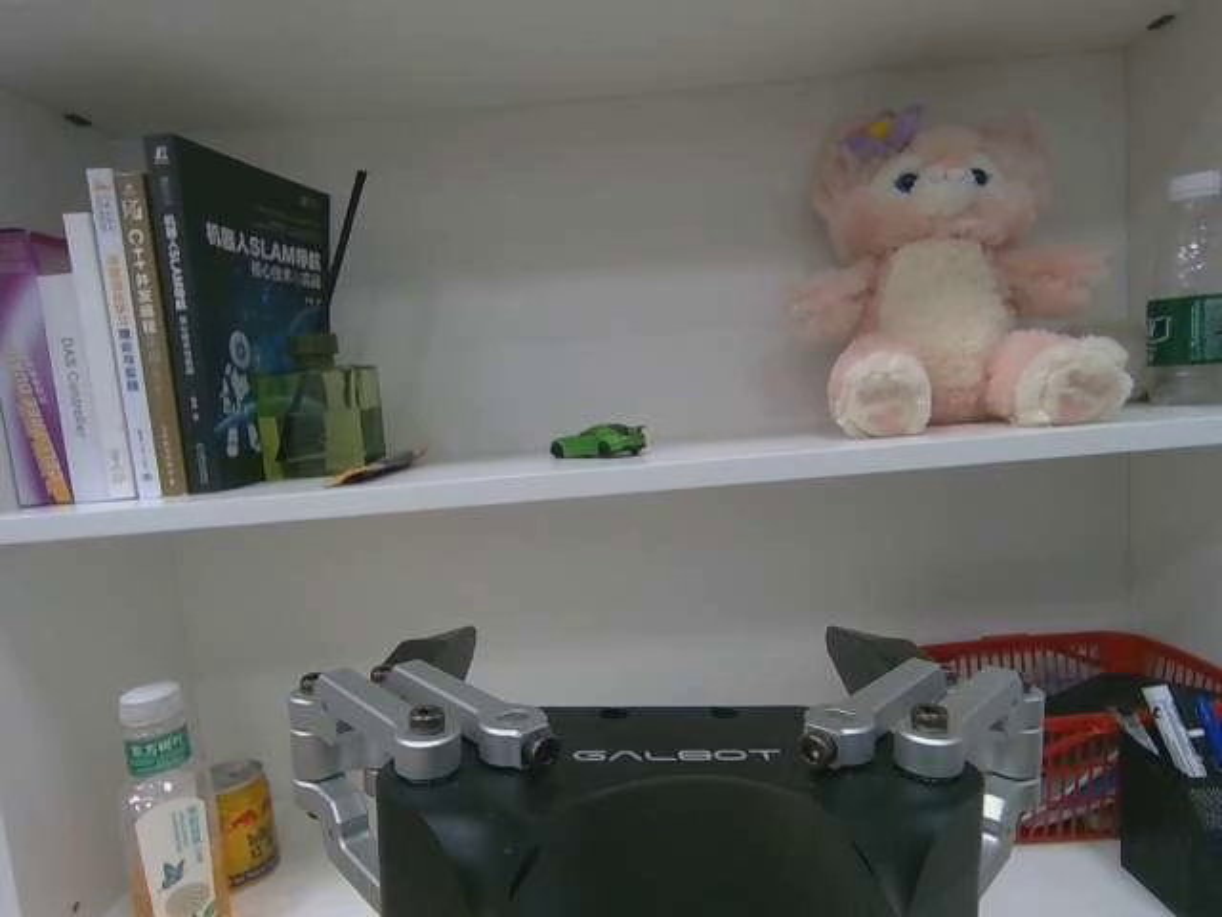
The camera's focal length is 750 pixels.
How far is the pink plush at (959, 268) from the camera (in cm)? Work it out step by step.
Physical size ≈ 21.3 cm
Edges: (821, 277), (1102, 259)
Apparent size = √((1102 − 821)² + (277 − 259)²) = 282 px
Distance = focal length × physical size / apparent size = 750 × 21.3 / 282 = 56.6 cm
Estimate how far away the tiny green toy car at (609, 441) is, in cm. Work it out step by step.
Physical size ≈ 7.4 cm
Edges: (554, 441), (646, 441)
Apparent size = 646 − 554 = 92 px
Distance = focal length × physical size / apparent size = 750 × 7.4 / 92 = 60.3 cm
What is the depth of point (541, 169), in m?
0.709
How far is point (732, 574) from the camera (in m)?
0.753
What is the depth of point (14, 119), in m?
0.595
